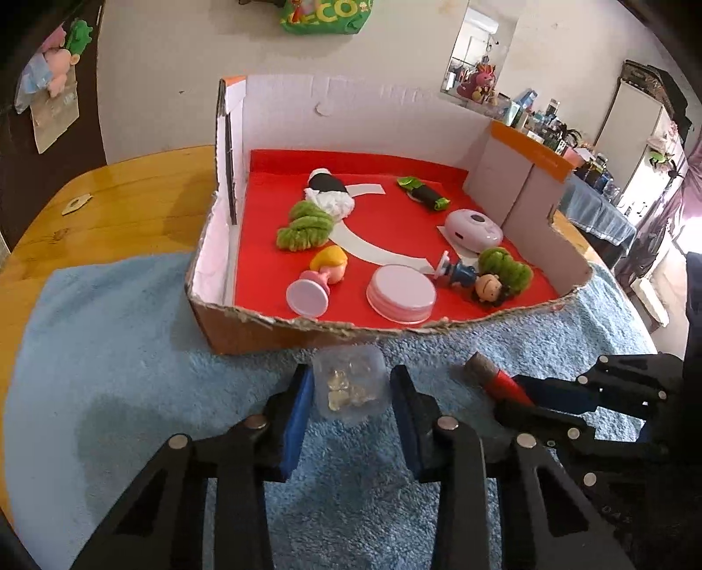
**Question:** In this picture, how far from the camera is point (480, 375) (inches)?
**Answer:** 5.3

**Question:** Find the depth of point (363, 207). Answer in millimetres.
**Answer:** 226

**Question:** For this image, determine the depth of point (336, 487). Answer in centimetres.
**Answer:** 9.5

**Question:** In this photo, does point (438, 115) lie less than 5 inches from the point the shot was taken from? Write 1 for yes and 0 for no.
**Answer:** 0

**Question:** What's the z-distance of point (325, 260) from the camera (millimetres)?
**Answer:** 144

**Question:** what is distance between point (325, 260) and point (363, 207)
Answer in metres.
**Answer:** 0.106

